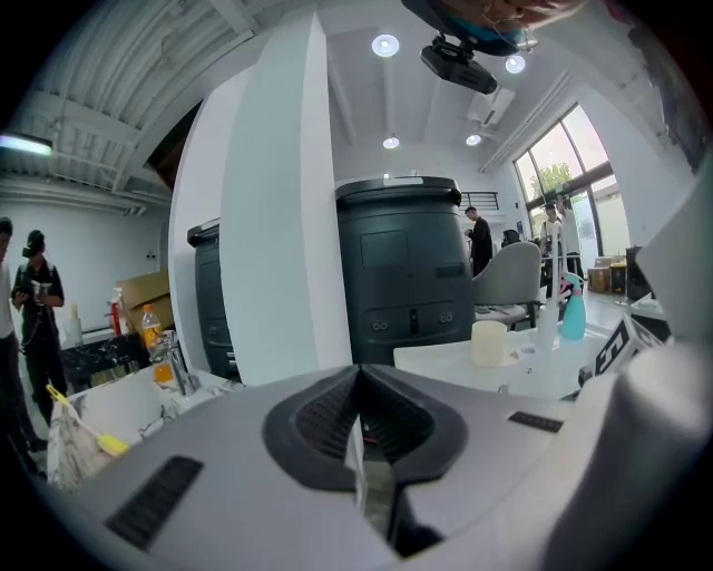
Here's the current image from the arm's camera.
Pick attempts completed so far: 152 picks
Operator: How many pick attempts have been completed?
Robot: 152 picks
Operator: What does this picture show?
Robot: A wide-angle view past a gripper's dark jaws shows a bright white room with a sink, a pillar, big dark containers, a chair and several people in the background.
Operator: 16 inches — is the white pillar at [277, 223] closer than that to the camera? Write 1 for yes and 0 for no.
Robot: 1
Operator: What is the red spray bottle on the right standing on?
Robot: The spray bottle is teal rather than red, and it stands on a white surface.
Operator: Which is the more distant of the dark bin at [407, 269] and the spot at pixel [419, 172]?
Robot: the spot at pixel [419, 172]
Operator: I want to know how far the spot at pixel [240, 322] is from the camera. In inches, please.
Robot: 11.7 inches
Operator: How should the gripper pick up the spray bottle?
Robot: Grip it gently around the body and keep it upright, without squeezing the trigger.
